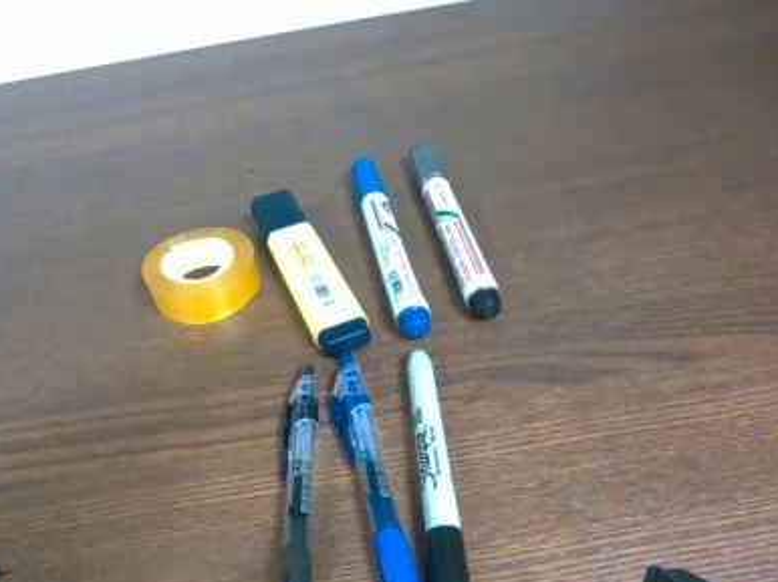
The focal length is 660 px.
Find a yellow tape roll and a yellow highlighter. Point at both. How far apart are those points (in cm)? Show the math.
Yellow tape roll: at (200, 272), depth ≈ 32.8 cm
Yellow highlighter: at (309, 272), depth ≈ 31.4 cm
Difference across the image ≈ 5.5 cm
Depth difference = 32.8 − 31.4 = 1.4 cm
Straight-line distance = √(difference across the image² + depth difference²) = √(5.5² + 1.4²) = 5.7 cm
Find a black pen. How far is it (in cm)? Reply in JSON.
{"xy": [297, 544], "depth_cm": 23.1}
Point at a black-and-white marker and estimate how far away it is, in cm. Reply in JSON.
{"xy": [436, 512], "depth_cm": 22.9}
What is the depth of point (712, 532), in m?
0.22
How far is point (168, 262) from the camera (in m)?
0.33
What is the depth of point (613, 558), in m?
0.22
